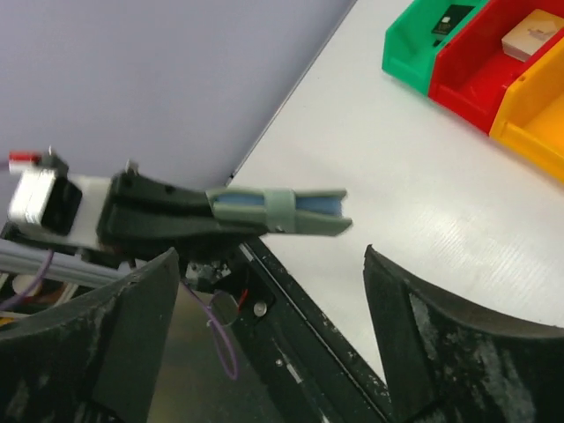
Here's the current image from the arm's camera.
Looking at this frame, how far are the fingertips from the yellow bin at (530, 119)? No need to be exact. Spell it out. eighteen inches
